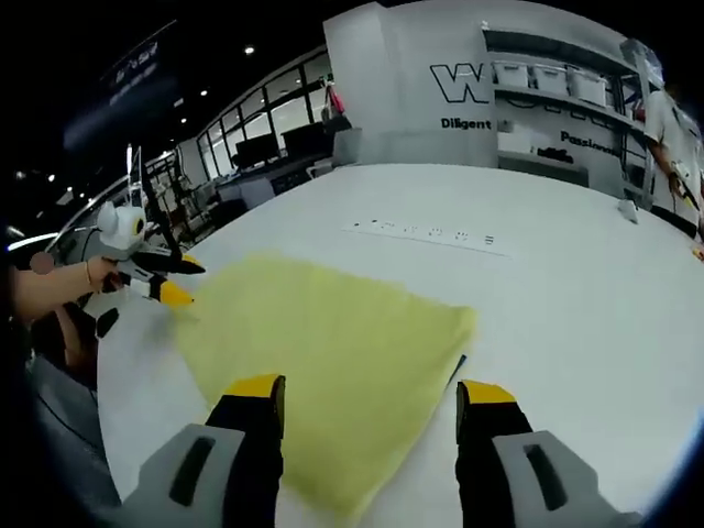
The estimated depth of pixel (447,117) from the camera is 75 in.
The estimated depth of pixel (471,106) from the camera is 67 in.
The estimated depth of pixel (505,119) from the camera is 60 in.
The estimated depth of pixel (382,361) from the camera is 7 in.
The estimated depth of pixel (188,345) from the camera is 9 in.
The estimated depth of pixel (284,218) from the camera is 21 in.
